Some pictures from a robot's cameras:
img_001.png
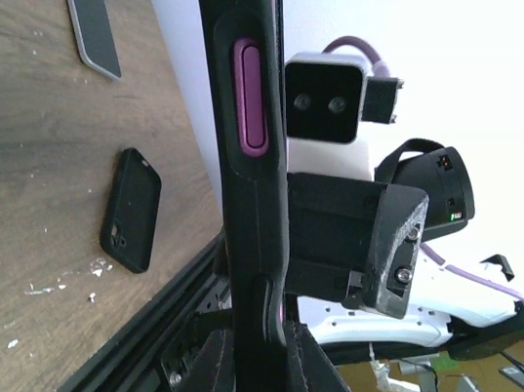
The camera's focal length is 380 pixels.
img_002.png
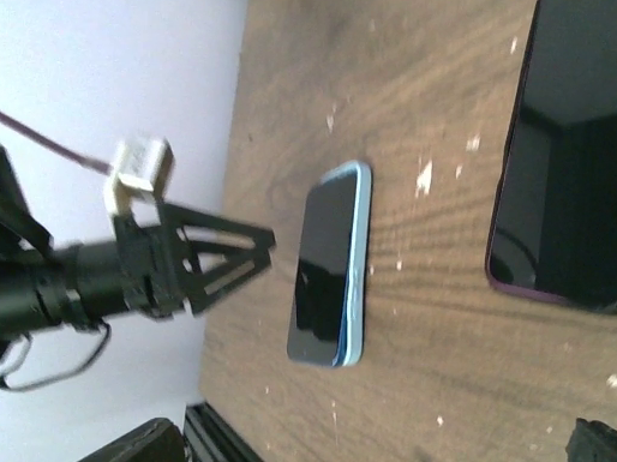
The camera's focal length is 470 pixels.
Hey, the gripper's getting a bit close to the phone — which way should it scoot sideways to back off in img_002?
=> left
